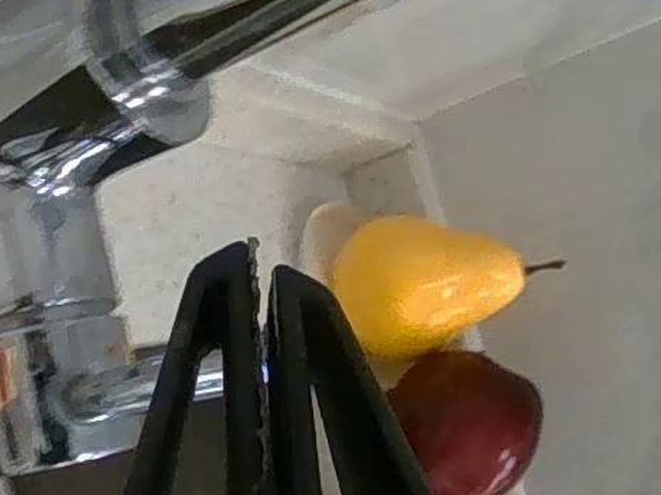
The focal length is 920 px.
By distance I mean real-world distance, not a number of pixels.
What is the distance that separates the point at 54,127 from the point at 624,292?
0.385m

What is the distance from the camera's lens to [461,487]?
0.449m

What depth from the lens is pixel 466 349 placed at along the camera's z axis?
1.737 ft

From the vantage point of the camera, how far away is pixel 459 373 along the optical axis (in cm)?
47.7

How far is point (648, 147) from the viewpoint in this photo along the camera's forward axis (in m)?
0.516

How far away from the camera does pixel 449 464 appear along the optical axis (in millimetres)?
448

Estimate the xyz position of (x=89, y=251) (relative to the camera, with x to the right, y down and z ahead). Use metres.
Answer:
(-0.056, 0.001, 0.208)

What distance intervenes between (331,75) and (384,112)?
0.091 meters

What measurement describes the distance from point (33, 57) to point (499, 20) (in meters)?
0.288

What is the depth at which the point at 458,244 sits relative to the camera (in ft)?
1.634

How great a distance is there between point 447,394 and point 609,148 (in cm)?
16.2

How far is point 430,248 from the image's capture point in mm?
497

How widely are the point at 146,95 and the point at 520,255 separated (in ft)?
1.213

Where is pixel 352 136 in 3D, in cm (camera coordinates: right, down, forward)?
(1.0, -5.9, 50.8)

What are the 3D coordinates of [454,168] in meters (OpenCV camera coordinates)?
(0.068, -0.044, 0.555)

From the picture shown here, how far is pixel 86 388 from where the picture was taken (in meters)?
0.194

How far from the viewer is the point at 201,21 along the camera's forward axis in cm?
19.0
